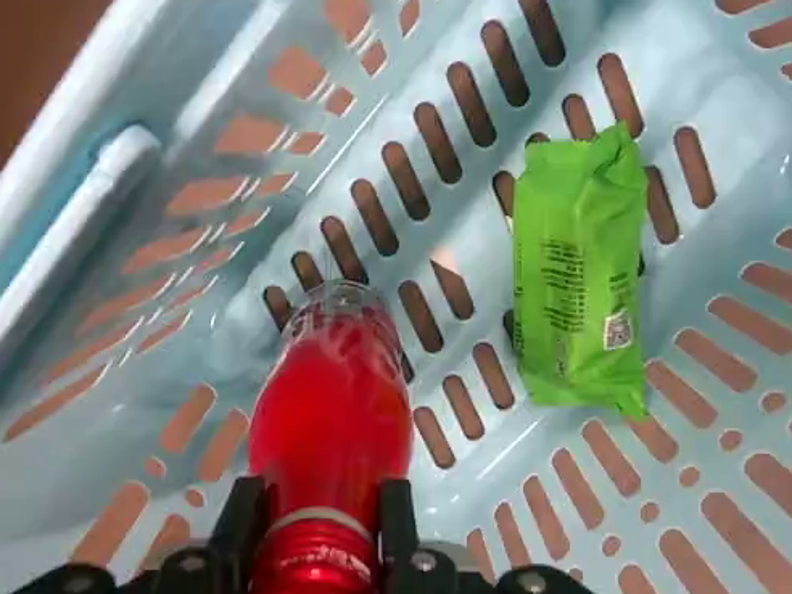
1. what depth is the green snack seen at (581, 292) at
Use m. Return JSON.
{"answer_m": 0.240}
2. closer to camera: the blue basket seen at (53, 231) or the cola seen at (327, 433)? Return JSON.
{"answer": "blue basket"}
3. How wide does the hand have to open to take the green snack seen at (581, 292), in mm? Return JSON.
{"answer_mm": 50}
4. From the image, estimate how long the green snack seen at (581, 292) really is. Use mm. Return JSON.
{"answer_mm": 114}
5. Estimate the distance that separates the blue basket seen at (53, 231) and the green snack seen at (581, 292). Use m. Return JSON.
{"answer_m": 0.191}
